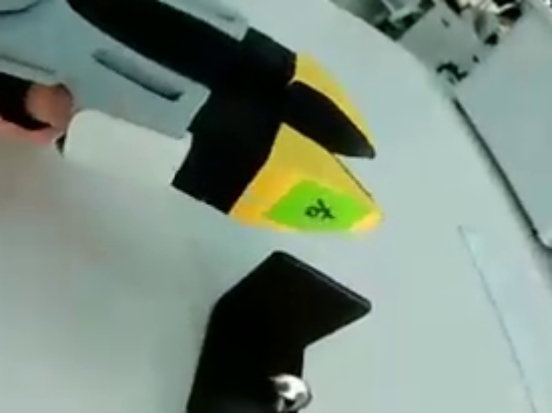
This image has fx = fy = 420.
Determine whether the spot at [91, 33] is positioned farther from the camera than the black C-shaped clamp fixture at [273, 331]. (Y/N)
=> N
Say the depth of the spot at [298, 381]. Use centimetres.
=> 14.2 centimetres
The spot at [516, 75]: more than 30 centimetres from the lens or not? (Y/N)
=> Y
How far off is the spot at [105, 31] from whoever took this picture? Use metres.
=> 0.109 metres
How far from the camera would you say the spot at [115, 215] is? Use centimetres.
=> 18.2 centimetres
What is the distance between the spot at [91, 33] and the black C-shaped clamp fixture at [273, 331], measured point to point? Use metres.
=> 0.133 metres
